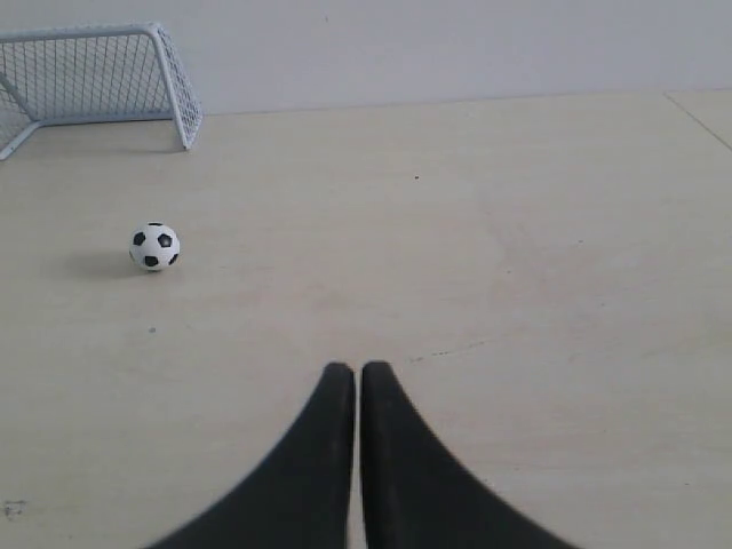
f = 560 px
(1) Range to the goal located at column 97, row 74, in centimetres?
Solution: 62.3
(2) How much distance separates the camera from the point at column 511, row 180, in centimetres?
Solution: 51.8
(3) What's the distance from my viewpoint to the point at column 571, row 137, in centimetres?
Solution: 57.9
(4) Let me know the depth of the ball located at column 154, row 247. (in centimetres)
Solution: 41.1
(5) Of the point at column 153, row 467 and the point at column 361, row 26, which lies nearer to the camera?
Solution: point at column 153, row 467
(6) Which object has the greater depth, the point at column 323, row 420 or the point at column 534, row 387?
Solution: point at column 534, row 387
